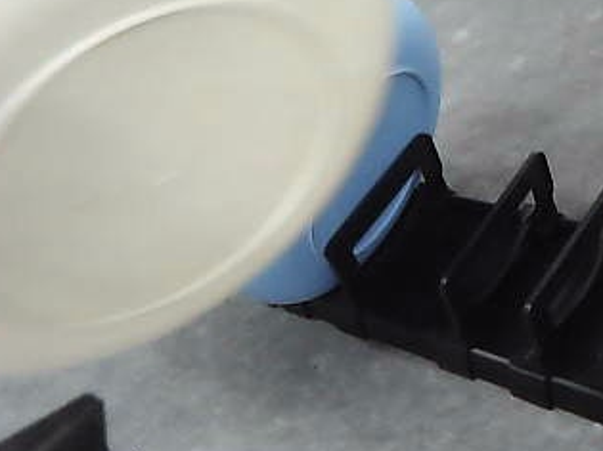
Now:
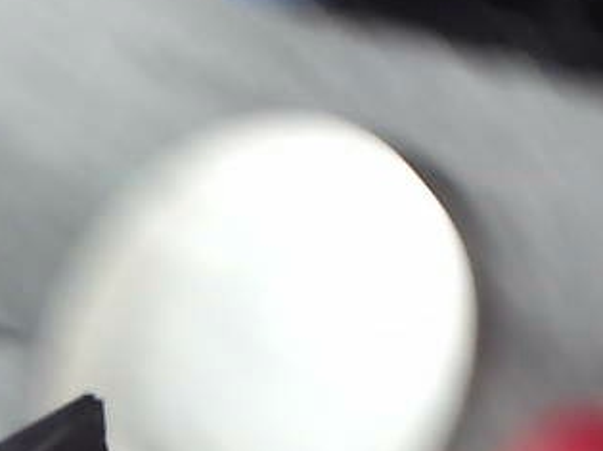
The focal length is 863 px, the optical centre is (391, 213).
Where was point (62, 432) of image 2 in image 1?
on the gripper
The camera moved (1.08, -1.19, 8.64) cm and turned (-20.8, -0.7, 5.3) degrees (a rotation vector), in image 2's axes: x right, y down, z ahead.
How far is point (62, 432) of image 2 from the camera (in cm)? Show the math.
Match in image 1: it moves with the camera, so can't triangulate
Estimated depth ≈ 10.9 cm
